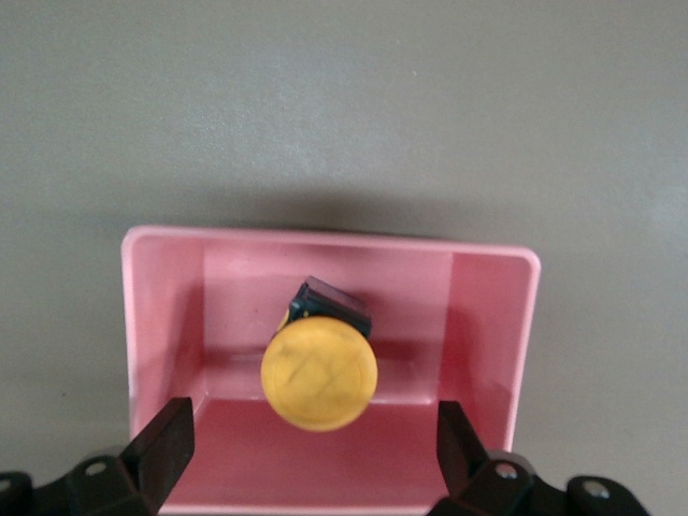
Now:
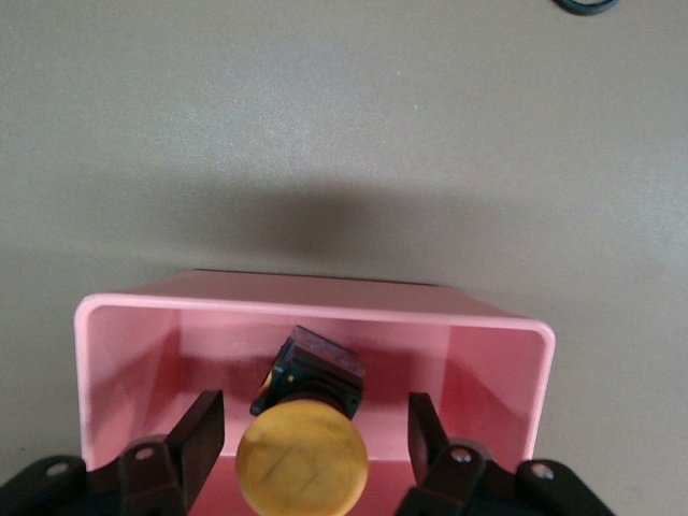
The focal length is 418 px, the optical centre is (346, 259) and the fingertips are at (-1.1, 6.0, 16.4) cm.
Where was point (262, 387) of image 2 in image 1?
[281, 322]
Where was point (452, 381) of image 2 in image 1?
[451, 326]
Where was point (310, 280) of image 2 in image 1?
[319, 231]
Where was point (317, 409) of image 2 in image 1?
[331, 323]
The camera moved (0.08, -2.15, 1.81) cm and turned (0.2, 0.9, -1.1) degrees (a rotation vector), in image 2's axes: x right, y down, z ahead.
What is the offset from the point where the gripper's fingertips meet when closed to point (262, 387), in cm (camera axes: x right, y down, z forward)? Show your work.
In image 1: (281, 322)
Lens distortion: small
With the camera's turn undone = (281, 322) rotated by (-0.2, -0.9, 1.1) degrees = (273, 322)
Shift in y = 322 - 387 = -65 px
Pixels from centre = 322 - 259 = 63 px
Depth = (focal length * move down - pixels from centre * move ahead) / shift = (418 * (-2.15) - 63 * 1.81) / (-65) = (-898.7 - 114.03) / (-65) = -1012.73 / (-65) = 15.6 cm
Right of the camera = (x - centre x) * depth / focal length = (262 - 346) * 15.6 / 418 = -3.1 cm
Down from the camera = (y - centre y) * depth / focal length = (387 - 259) * 15.6 / 418 = 4.8 cm
Offset = (right, down, depth) - fingertips = (-3.1, 4.8, 15.6) - (-1.1, 6.0, 16.4) = (-2.0, -1.2, -0.8) cm
If I closed now, would that point be between the fingertips? maybe
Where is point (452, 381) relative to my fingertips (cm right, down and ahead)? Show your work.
In image 1: (451, 326)
Lens distortion: small
With the camera's turn undone = (451, 326) rotated by (-0.2, -0.9, 1.1) degrees = (443, 329)
Shift in y = 329 - 381 = -52 px
Pixels from centre = 329 - 259 = 70 px
Depth = (focal length * move down - pixels from centre * move ahead) / shift = (418 * (-2.15) - 70 * 1.81) / (-52) = (-898.7 - 126.7) / (-52) = -1025.4 / (-52) = 19.7 cm
Right of the camera = (x - centre x) * depth / focal length = (452 - 346) * 19.7 / 418 = 5.0 cm
Down from the camera = (y - centre y) * depth / focal length = (381 - 259) * 19.7 / 418 = 5.7 cm
Offset = (right, down, depth) - fingertips = (5.0, 5.7, 19.7) - (-1.1, 6.0, 16.4) = (6.1, -0.3, 3.3) cm
If I closed now, would that point be between the fingertips? no
